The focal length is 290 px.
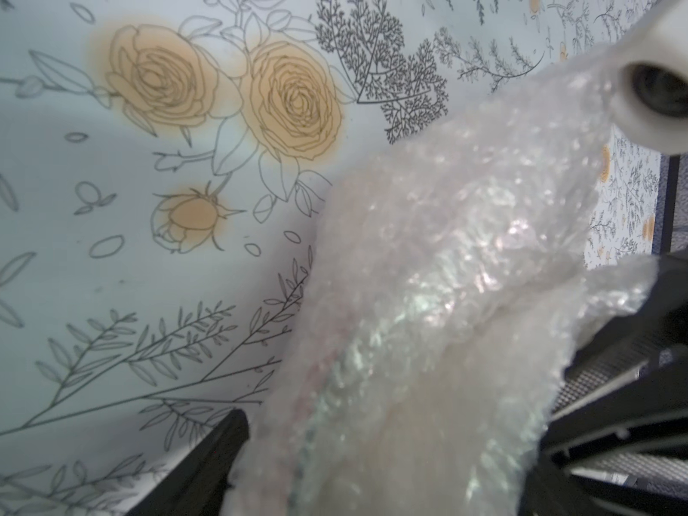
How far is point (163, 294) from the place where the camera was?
3.64 inches

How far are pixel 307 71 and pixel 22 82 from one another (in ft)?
0.258

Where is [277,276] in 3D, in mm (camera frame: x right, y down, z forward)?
(-25, 6, 112)

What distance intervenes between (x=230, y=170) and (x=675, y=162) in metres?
0.747

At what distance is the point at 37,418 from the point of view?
0.080 meters

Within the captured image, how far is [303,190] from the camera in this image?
0.115 meters

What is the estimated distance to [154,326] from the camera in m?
0.092

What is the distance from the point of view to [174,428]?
0.317 feet

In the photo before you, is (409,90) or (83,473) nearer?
(83,473)

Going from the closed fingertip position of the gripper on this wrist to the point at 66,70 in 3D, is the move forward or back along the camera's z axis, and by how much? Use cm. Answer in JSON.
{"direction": "back", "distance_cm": 1.7}

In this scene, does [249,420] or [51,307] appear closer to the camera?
[51,307]

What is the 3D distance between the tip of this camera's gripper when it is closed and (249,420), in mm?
43

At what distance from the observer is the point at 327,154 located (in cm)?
11.9

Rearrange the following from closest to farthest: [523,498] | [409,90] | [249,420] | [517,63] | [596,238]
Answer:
[523,498], [249,420], [409,90], [517,63], [596,238]

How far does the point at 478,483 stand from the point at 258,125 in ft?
0.380

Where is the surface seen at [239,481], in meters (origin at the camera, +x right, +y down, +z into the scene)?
(-0.026, 0.053, 0.076)

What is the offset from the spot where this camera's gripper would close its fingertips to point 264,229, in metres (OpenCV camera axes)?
(-0.034, -0.060, 0.012)

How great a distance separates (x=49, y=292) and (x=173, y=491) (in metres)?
0.057

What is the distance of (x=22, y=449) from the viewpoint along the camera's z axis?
0.079m

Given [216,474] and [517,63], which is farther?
[517,63]

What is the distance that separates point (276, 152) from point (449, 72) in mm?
112

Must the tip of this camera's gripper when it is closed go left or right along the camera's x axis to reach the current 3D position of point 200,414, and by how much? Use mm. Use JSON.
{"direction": "left", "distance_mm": 53}

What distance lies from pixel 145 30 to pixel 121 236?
5.5cm

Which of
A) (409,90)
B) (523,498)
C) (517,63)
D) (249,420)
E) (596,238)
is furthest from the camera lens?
(596,238)

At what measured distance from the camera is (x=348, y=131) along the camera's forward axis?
124 mm

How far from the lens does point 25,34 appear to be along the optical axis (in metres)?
0.074

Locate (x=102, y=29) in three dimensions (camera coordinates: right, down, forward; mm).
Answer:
(-64, -57, 81)
